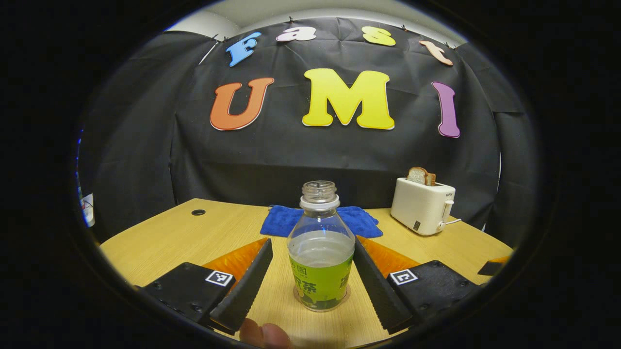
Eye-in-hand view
Query: Give me the range from the camera to pixel (x=292, y=159). I need it in centimetres.
Result: 53.2
Query: I want to know how far pixel (x=381, y=134) is from the camera. I need it in centimetres.
Result: 49.1
Query: Of pixel (x=220, y=127) and pixel (x=321, y=282), is the latter farther from the camera? Return a boolean.
Result: False
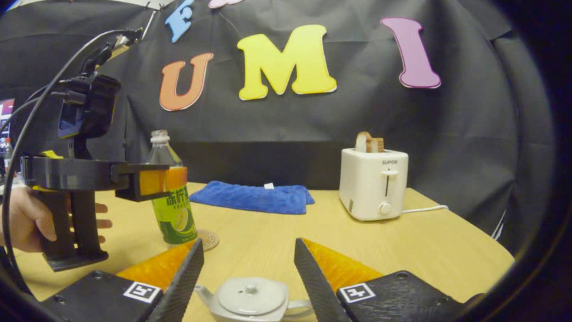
Query: Give me the range from the camera to pixel (x=381, y=216). I need it in centimetres.
Result: 38.8
Query: I want to know how far the teapot at pixel (x=250, y=303) is from the camera. I need it in centimetres.
Result: 11.6
Query: Of pixel (x=149, y=148) and pixel (x=335, y=201), is the latter farther from the camera? Return a boolean.
Result: False
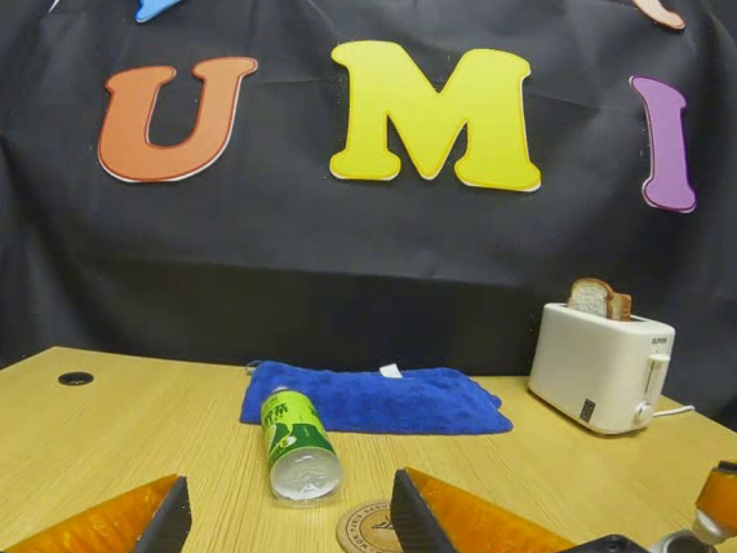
Query: Give me the range from the camera to the blue towel at pixel (x=380, y=402). I need it in centimetres.
Result: 45.6
Query: I want to know how far the coaster at pixel (x=372, y=536) is from the camera. I need it in centimetres.
Result: 22.2
Query: Of pixel (x=556, y=366) and pixel (x=451, y=323), is the latter farther from the camera? Return a boolean.
Result: True
